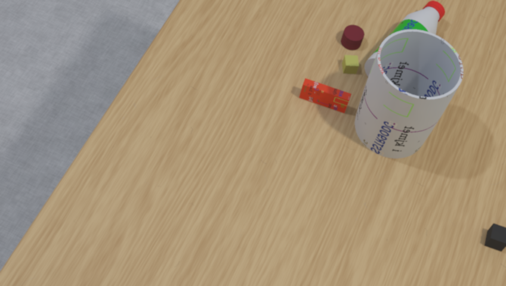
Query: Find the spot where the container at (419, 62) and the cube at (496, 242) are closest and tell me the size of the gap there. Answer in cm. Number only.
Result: 13.5
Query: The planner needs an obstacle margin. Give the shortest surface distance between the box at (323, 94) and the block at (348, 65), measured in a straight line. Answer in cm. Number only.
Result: 5.3
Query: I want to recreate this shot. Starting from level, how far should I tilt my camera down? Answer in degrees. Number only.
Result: 57
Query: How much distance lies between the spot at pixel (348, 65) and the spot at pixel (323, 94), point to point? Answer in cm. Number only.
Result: 7.0
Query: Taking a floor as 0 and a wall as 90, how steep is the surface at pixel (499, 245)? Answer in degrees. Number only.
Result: 90
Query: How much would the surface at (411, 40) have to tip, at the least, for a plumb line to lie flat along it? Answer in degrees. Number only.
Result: 0
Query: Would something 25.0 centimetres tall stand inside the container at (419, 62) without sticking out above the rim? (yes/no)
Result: no
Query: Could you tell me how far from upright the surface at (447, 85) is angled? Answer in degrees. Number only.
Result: 1
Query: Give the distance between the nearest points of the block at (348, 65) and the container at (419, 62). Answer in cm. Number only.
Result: 4.6
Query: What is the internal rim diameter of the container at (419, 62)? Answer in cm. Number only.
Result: 9.9
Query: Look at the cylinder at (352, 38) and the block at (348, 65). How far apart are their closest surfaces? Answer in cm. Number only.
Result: 2.3
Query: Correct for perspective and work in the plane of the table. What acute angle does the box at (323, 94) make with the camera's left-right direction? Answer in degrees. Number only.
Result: 18
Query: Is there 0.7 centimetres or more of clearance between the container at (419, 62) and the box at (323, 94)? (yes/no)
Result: yes
